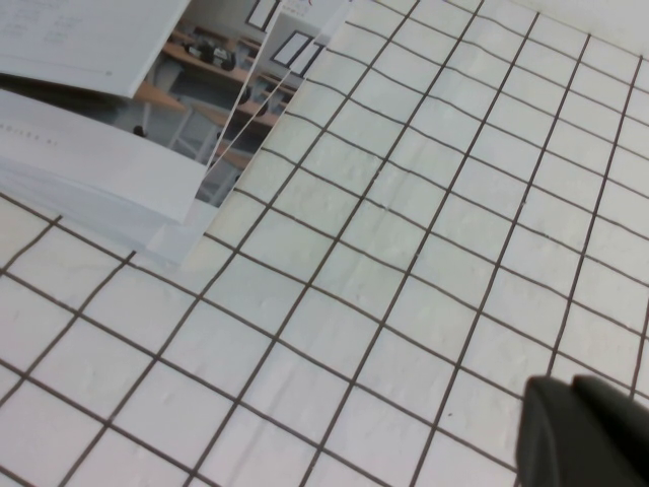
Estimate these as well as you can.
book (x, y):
(x=92, y=163)
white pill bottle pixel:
No white pill bottle in this image.
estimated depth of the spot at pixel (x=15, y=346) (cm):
31.0
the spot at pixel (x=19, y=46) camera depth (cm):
37.9
